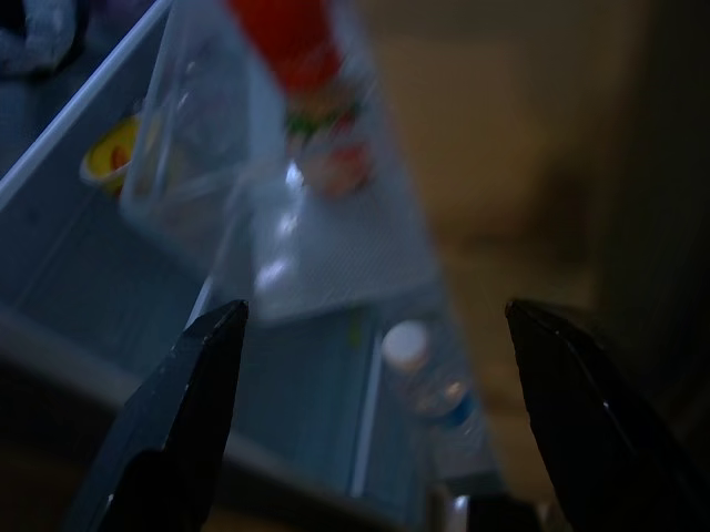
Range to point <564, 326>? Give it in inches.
3.5 in

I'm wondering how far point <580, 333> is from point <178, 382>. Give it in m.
0.073 m

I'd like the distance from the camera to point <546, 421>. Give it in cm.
8.9 cm

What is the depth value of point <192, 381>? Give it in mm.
75 mm

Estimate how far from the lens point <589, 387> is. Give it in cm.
7.4 cm

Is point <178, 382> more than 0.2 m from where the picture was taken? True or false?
False

